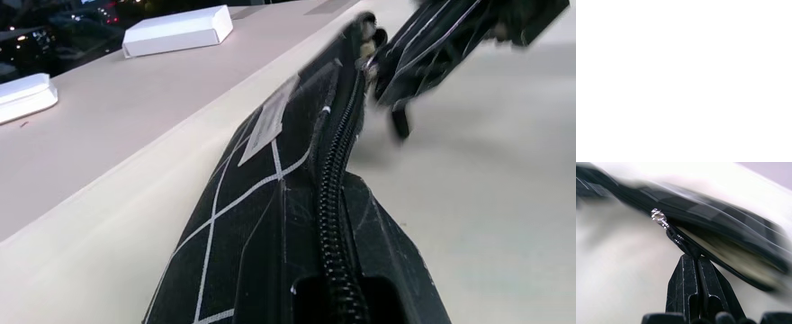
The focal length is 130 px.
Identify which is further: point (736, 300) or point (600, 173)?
point (600, 173)

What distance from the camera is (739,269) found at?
86 millimetres

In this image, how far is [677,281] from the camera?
6.6 cm

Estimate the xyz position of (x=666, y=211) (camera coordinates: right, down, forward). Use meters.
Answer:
(-0.012, -0.023, 0.098)

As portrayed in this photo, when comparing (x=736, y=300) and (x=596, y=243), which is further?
(x=596, y=243)

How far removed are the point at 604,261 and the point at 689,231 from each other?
0.126m

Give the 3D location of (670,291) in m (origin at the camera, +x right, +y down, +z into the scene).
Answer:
(-0.006, 0.023, 0.064)

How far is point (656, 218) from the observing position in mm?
100

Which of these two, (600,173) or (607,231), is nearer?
(600,173)

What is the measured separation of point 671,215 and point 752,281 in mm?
71

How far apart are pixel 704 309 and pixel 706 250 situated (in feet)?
0.119

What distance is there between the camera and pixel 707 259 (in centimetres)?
8.0

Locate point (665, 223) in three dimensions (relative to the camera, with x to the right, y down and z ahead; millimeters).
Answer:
(-13, -14, 98)

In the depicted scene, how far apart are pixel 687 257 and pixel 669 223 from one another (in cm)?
3.0

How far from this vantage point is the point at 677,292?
6.1 centimetres

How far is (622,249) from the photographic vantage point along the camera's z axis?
16.7cm

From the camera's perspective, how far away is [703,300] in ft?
0.201

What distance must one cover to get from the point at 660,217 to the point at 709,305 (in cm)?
6.7

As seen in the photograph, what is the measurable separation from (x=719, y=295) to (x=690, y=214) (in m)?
0.056

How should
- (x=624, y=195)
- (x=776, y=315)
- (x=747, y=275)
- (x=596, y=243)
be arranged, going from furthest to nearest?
(x=596, y=243) → (x=624, y=195) → (x=747, y=275) → (x=776, y=315)

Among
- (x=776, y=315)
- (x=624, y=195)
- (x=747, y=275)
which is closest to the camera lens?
(x=776, y=315)

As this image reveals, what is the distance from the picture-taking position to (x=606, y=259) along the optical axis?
6.46 inches

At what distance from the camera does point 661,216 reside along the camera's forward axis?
0.322 feet
